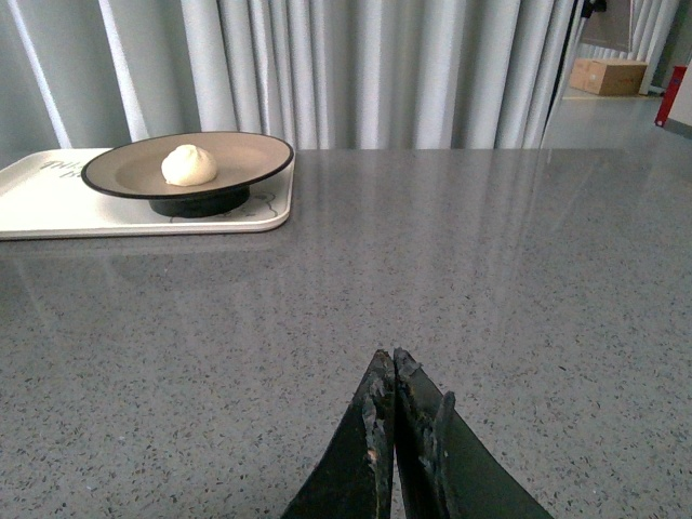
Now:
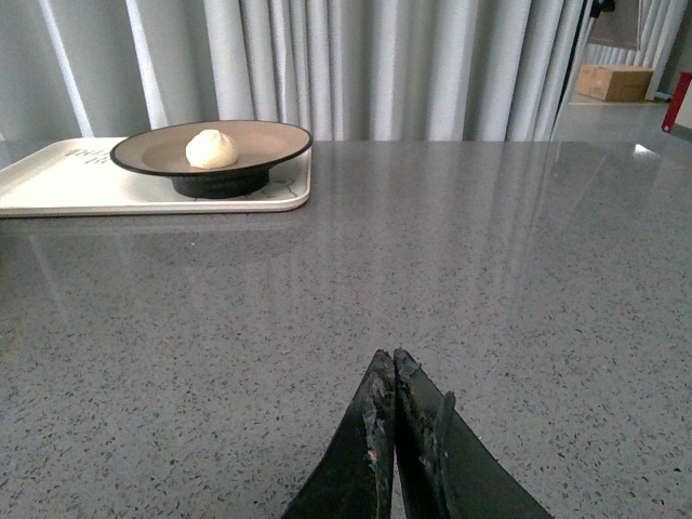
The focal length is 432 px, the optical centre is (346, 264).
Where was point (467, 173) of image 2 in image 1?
[454, 185]
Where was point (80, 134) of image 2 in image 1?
[58, 144]
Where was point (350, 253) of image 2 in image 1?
[329, 280]
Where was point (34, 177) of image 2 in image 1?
[5, 194]
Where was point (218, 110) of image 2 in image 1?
[200, 119]
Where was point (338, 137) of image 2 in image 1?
[324, 146]
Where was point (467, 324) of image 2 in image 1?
[447, 363]
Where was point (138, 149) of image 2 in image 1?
[112, 167]
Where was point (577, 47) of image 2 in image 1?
[568, 49]
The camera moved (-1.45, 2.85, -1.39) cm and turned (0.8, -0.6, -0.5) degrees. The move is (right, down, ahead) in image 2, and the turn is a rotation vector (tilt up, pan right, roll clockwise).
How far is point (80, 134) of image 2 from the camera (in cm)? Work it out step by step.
Match in image 1: (58, 144)
Lens distortion: small
Corrected for the turn = (58, 144) rotated by (-0.8, 0.6, 0.5) degrees = (67, 149)
Shift in y = 149 - 134 = 15 px
Pixels from centre = 149 - 264 = -115 px
Depth = (focal length * move down - pixels from centre * move ahead) / shift = (432 * 2.85 - (-115) * (-1.39)) / 15 = (1231.2 - 159.85) / 15 = 1071.35 / 15 = 71.4 cm
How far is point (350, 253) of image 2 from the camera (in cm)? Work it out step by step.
Match in image 1: (329, 280)
Lens distortion: small
Corrected for the turn = (329, 280) rotated by (-0.8, 0.6, 0.5) degrees = (333, 286)
Shift in y = 286 - 253 = 33 px
Pixels from centre = 286 - 264 = 22 px
Depth = (focal length * move down - pixels from centre * move ahead) / shift = (432 * 2.85 - 22 * (-1.39)) / 33 = (1231.2 - (-30.58)) / 33 = 1261.78 / 33 = 38.2 cm
